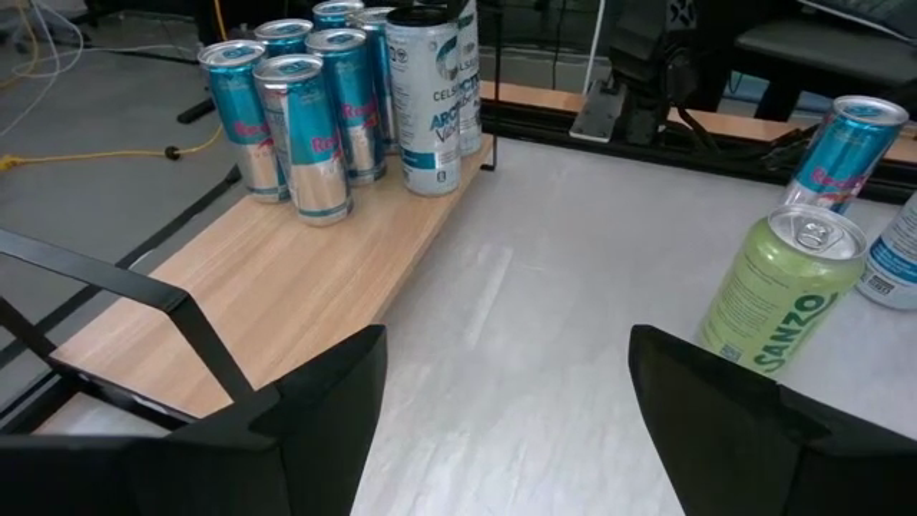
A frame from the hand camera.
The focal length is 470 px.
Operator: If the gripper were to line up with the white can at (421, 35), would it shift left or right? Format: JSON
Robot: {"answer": "left"}
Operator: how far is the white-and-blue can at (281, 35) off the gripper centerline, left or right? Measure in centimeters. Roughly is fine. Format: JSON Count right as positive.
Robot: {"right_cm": -17}
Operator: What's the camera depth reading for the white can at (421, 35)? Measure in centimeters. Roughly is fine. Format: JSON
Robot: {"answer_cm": 35}
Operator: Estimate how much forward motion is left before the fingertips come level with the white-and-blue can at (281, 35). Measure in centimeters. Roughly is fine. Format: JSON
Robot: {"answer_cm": 35}
